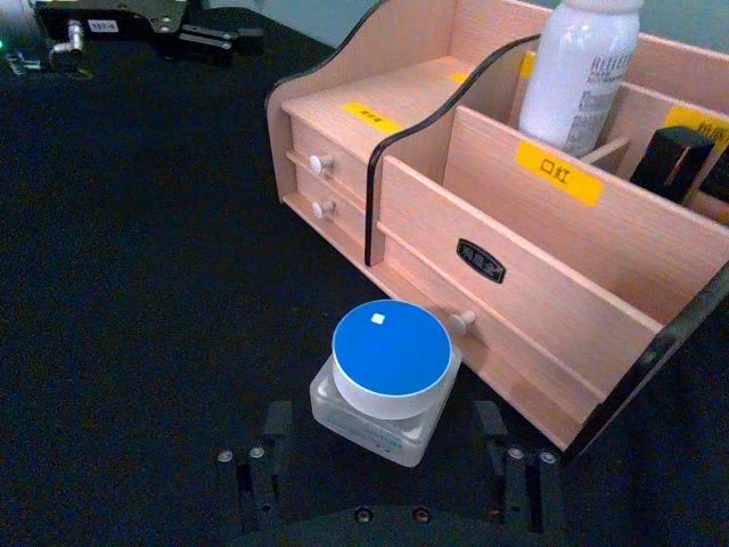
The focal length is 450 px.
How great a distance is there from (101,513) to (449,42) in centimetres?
40.9

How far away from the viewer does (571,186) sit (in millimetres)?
229

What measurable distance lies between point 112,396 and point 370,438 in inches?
5.76

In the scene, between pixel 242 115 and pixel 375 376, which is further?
pixel 242 115

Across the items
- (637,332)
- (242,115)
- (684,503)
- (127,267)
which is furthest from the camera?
(242,115)

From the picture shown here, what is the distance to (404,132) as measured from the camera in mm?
259

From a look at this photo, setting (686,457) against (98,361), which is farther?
(98,361)

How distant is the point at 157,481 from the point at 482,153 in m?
0.247

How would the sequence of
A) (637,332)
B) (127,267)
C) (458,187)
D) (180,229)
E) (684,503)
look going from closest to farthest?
(637,332) → (684,503) → (458,187) → (127,267) → (180,229)

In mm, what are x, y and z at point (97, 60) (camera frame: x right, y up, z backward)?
(-349, 282, -587)

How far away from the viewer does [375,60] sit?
347 millimetres

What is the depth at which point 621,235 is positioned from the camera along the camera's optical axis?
0.218 metres

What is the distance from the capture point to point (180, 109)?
49.2 centimetres

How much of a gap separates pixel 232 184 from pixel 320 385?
0.796 feet

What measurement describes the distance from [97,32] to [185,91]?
8.33 inches

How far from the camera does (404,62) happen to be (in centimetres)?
36.7

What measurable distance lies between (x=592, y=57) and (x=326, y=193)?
18.5 centimetres

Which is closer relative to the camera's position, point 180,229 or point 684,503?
point 684,503

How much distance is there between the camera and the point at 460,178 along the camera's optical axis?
28.9 cm

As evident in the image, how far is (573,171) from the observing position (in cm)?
22.5

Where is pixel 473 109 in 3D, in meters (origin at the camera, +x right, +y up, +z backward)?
(0.070, 0.103, -0.280)

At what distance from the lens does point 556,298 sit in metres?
0.195

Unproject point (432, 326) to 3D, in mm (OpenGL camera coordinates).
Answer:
(33, -25, -210)
